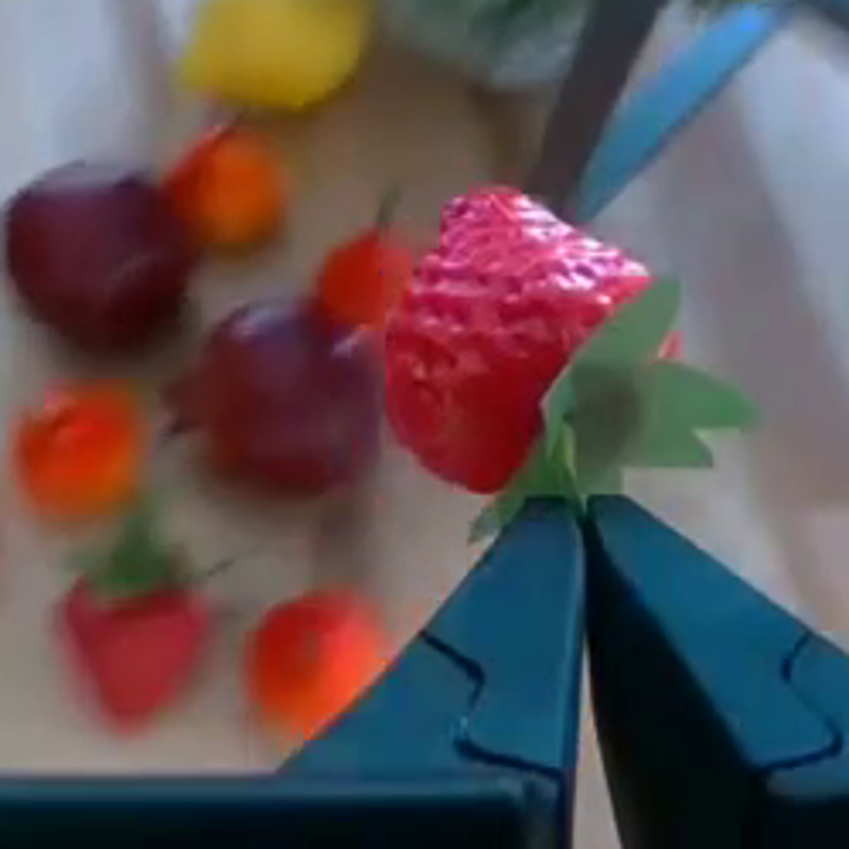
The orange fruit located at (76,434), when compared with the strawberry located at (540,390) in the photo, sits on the left.
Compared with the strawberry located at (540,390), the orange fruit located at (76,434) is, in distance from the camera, farther.
